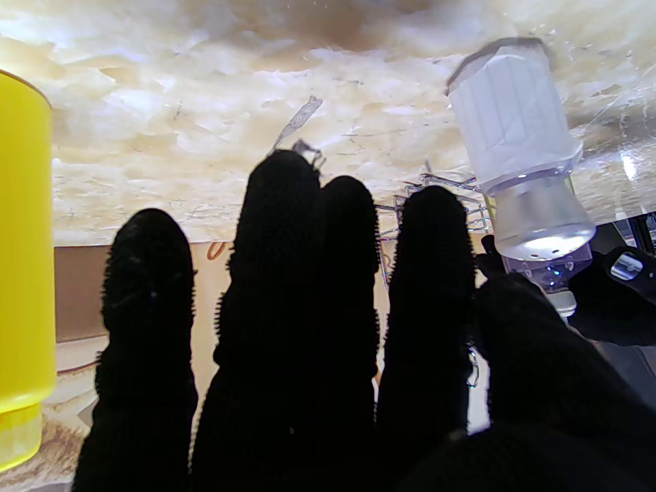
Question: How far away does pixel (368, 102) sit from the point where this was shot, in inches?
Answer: About 7.6 inches.

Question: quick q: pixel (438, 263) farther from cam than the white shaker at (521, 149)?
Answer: no

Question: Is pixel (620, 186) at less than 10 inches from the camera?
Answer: no

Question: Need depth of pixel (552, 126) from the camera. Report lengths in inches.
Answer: 5.9 inches.

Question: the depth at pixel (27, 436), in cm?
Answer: 12.1 centimetres or so.

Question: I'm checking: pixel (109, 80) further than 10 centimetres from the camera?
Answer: yes

